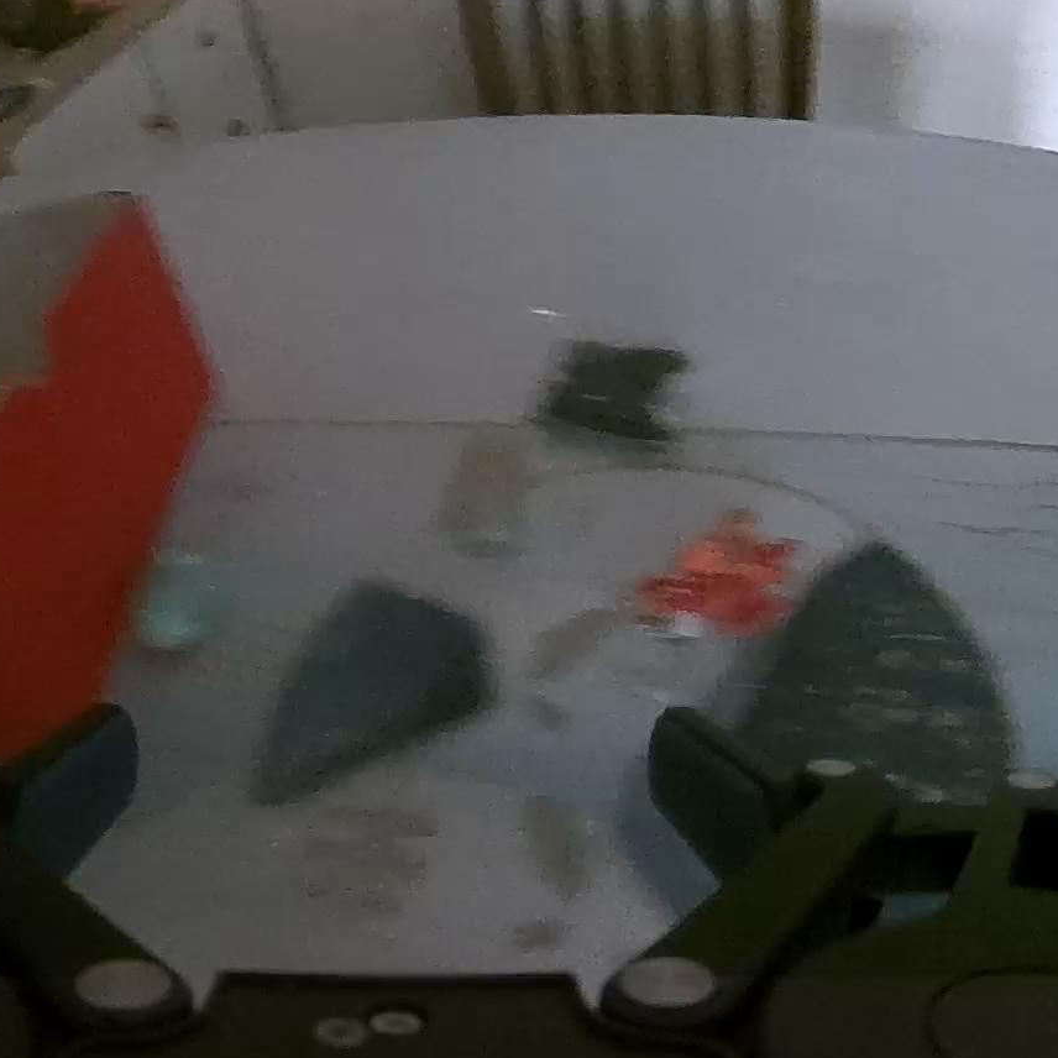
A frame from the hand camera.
the dark packet at pixel <609, 385> width estimate	47 millimeters
camera depth of the box	276 millimeters
3D distance between the red-orange packet at pixel <721, 582> and the dark packet at pixel <609, 385>	101 millimeters
